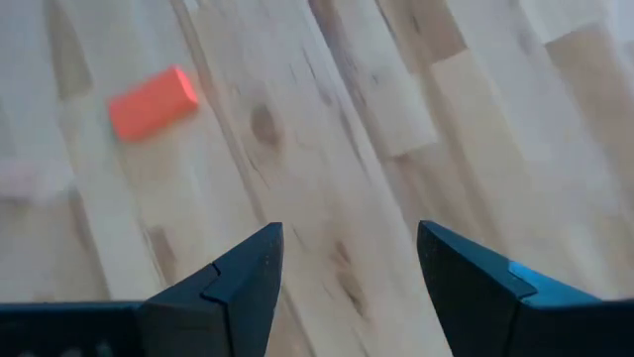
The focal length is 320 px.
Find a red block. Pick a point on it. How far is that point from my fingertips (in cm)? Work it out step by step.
Where the fingertips would meet: at (354, 233), depth ~ 10.9 cm
Red block: at (150, 101), depth ~ 23.1 cm
Forward = object depth - fingertip depth = 23.1 - 10.9 = 12.2 cm
Right of the fingertips ~ -13.6 cm
Down from the fingertips ~ -7.4 cm
Total distance = sqrt(forward**2 + right**2 + down**2) = sqrt(12.2**2 + (-13.6)**2 + (-7.4)**2) = 19.7 cm
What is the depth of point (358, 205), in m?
0.222
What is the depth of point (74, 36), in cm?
26.1
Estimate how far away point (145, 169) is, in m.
0.243
